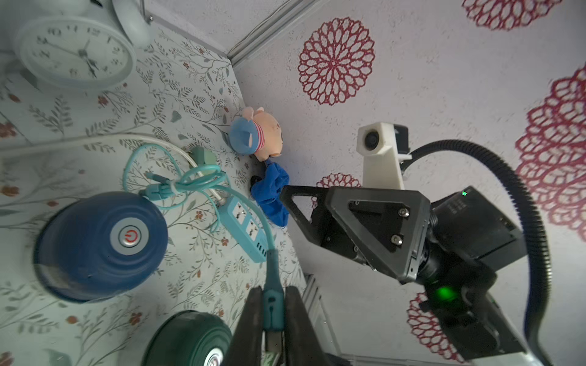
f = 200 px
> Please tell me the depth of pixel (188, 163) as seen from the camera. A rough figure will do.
about 37 centimeters
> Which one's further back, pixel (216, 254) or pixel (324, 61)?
pixel (324, 61)
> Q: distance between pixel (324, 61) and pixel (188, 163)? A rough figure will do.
about 46 centimeters
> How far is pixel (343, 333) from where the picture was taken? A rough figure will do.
about 69 centimeters
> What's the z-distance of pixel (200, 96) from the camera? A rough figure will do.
about 45 centimeters
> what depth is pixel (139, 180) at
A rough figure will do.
about 29 centimeters
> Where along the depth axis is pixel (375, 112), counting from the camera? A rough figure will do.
about 55 centimeters
